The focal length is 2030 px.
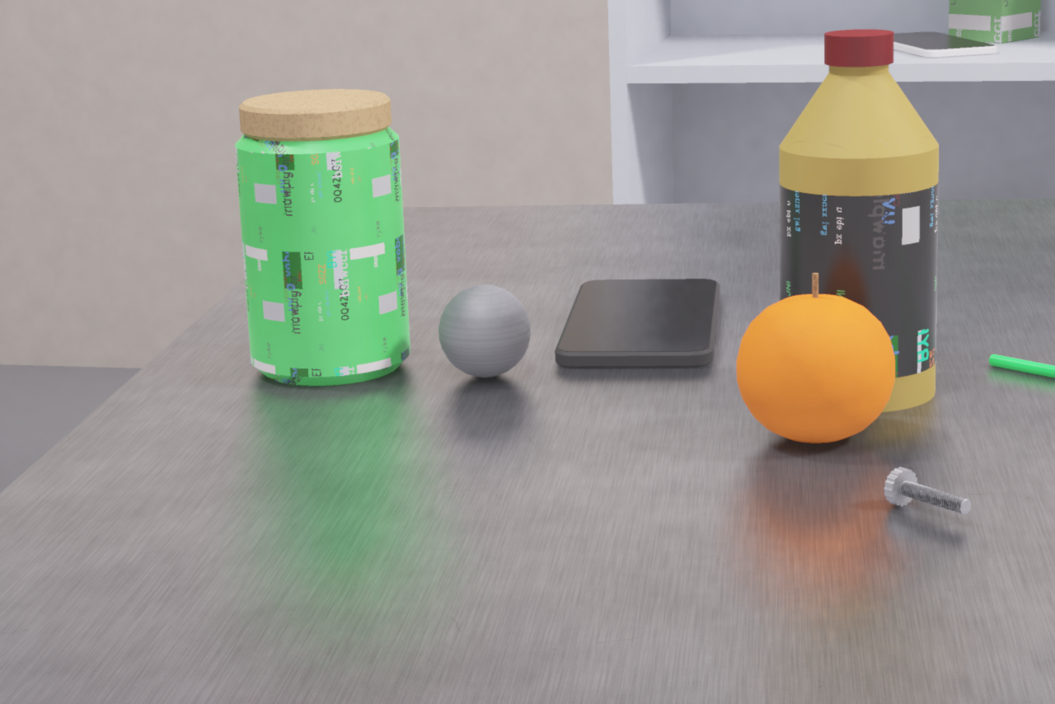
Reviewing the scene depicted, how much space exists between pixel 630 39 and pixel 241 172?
110.8cm

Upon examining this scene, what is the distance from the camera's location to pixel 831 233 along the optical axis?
875 millimetres

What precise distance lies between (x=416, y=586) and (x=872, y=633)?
0.160 metres

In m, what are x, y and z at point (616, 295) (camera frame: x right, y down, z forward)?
(0.048, -0.030, 1.090)

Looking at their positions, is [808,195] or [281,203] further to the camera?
[281,203]

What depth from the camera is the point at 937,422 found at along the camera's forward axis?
874 millimetres

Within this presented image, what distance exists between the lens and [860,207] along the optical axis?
0.868m

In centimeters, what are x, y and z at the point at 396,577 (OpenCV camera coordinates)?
(-4.6, 8.0, 71.9)

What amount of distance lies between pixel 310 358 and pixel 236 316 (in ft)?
0.542

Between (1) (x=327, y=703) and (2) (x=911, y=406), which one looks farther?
(2) (x=911, y=406)

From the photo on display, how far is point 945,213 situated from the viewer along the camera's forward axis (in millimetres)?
1316

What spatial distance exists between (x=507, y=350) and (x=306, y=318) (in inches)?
3.76

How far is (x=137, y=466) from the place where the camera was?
2.806ft

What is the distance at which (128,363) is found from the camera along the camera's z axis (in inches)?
183.07

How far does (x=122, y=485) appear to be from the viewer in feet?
2.730

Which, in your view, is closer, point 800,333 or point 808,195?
point 800,333

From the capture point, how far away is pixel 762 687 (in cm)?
61.8
